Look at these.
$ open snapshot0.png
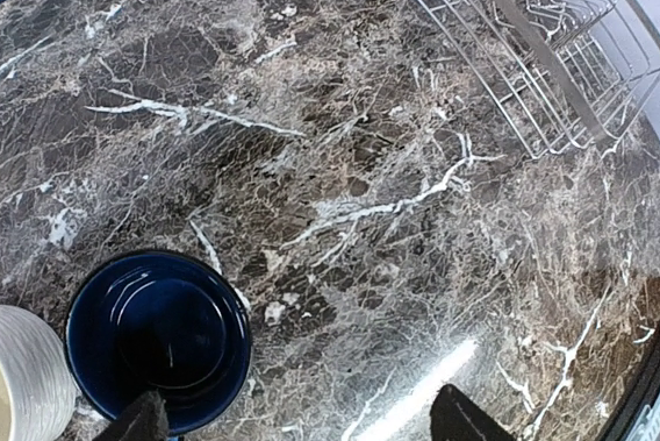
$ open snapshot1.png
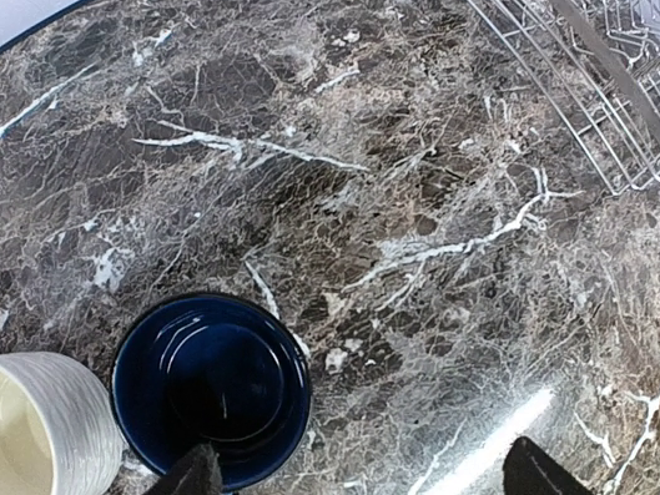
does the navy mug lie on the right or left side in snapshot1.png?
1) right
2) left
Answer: 2
